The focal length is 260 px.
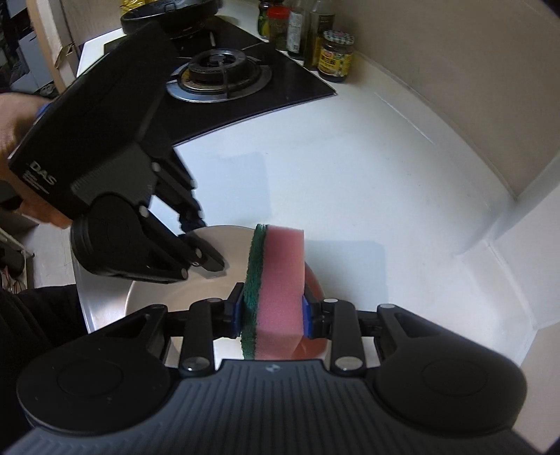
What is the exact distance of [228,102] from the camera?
0.39 m

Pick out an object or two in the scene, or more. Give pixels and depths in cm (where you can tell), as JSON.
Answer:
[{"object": "dark pan", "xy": [168, 13], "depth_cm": 46.0}, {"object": "white counter", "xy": [368, 157], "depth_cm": 34.6}, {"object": "black gas hob", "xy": [220, 70], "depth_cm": 37.9}, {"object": "shiny pale bowl", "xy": [196, 292], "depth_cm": 24.2}, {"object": "dark sleeve", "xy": [35, 315]}, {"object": "pink sponge", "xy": [280, 265], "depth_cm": 12.7}]

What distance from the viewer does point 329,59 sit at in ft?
1.34

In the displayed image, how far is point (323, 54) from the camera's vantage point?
411 mm

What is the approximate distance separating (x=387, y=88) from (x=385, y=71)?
3.5cm

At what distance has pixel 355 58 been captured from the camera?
422mm

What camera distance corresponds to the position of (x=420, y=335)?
0.07 metres

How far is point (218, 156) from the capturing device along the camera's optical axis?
339mm

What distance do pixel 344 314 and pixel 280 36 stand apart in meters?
0.61

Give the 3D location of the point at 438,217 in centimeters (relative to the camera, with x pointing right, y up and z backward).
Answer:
(22.2, 1.1, -30.2)

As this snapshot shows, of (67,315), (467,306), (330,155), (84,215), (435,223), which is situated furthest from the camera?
(67,315)

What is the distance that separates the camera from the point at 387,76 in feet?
1.26

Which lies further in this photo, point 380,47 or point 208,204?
point 380,47

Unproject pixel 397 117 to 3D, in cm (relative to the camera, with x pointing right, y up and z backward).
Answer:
(21.8, 19.0, -39.6)

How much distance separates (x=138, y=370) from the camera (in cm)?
4.9

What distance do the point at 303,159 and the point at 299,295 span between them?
255mm

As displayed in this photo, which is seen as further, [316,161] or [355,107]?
[355,107]

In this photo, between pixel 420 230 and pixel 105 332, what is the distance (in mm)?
332
